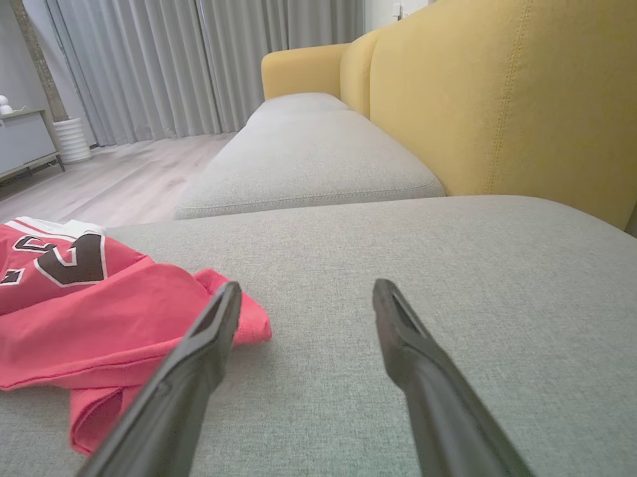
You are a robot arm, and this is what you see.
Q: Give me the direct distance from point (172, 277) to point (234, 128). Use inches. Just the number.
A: 148.7
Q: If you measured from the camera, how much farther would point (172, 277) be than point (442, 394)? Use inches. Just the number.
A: 6.0
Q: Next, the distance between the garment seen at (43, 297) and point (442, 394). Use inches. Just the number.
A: 10.7
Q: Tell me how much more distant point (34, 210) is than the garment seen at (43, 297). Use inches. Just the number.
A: 62.2
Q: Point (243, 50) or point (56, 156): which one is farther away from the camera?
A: point (243, 50)
